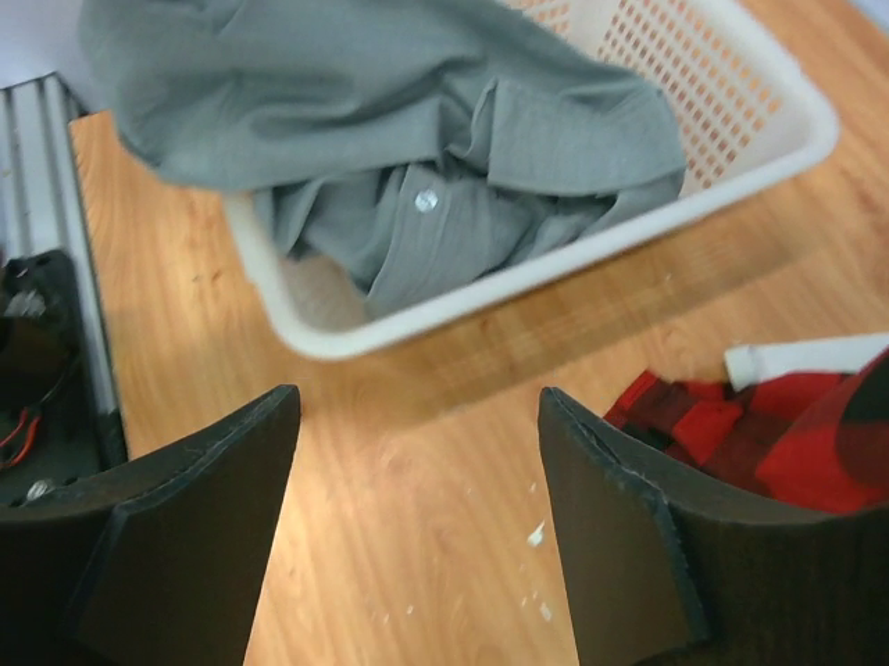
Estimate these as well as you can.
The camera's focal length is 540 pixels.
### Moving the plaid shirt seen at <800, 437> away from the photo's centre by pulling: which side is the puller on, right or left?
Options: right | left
right

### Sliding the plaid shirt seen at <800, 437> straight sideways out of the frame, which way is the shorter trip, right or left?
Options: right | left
right

